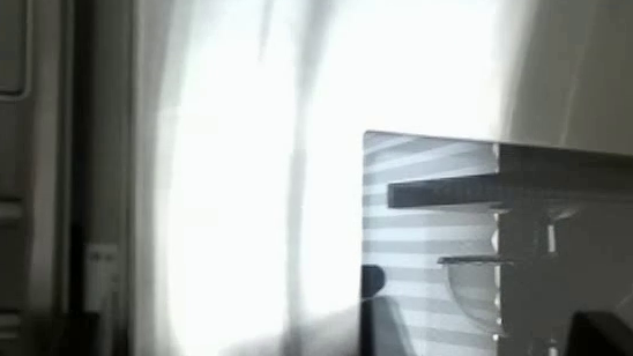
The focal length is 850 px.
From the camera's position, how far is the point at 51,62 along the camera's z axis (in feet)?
0.525

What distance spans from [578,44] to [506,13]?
1.00 inches

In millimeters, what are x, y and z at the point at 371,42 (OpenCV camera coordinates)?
(11, -30, 197)

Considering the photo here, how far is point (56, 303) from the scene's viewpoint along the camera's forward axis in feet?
0.516

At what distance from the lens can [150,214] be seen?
6.33 inches

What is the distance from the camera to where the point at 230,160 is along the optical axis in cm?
17.2

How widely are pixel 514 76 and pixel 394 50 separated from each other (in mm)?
38

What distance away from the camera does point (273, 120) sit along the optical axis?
180mm

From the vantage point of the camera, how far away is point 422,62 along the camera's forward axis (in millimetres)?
205

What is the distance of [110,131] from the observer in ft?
0.536

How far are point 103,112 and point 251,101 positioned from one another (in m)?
0.031

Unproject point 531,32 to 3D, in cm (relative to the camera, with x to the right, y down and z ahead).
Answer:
(5.2, -3.5, 22.6)

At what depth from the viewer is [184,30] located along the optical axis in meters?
0.169

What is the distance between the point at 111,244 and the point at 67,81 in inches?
1.30

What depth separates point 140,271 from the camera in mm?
159

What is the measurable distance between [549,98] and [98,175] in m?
0.121

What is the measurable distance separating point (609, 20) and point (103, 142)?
0.473ft

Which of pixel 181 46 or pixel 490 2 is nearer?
pixel 181 46

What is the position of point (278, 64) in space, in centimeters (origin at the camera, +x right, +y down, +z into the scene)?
(-0.8, -2.4, 18.2)
